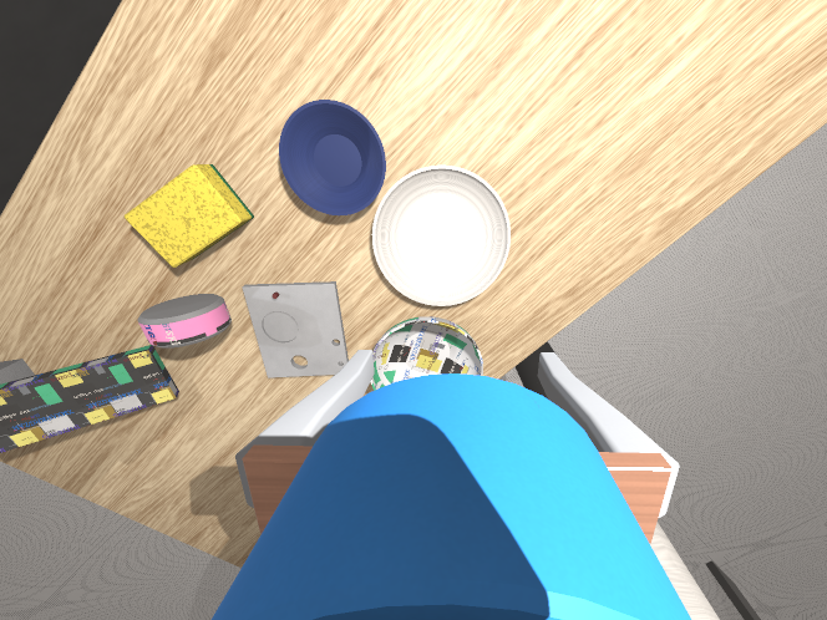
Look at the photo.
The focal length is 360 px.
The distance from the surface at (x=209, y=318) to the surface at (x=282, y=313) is 0.082 metres.
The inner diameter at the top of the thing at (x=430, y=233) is 0.156 metres.
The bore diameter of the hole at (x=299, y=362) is 0.022 metres.
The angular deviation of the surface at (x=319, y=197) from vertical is 48°.
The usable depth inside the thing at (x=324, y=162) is 0.023 metres.
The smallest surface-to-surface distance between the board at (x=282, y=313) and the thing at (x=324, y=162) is 0.088 metres.
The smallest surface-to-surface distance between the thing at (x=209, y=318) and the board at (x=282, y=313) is 0.021 metres.
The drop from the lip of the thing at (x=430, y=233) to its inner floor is 0.018 metres.
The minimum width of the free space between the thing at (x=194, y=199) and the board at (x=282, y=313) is 0.055 metres.
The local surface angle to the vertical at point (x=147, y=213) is 90°.
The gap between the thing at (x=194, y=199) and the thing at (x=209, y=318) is 0.042 metres.
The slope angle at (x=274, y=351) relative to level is 0°.
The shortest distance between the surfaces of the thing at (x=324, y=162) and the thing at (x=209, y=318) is 0.157 metres.
